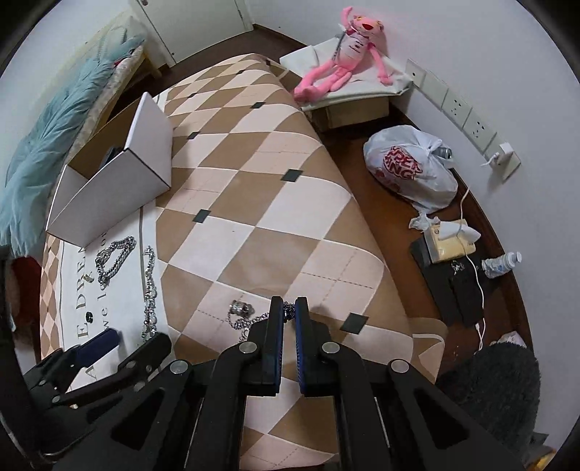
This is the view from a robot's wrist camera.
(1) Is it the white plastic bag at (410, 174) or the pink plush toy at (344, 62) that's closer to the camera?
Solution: white plastic bag
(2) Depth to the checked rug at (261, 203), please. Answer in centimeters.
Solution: 17.3
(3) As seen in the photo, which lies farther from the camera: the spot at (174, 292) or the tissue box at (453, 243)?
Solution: tissue box at (453, 243)
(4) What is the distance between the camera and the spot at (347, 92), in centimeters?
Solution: 54.3
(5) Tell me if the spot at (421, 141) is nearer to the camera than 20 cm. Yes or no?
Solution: No
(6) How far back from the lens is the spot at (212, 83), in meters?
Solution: 0.270
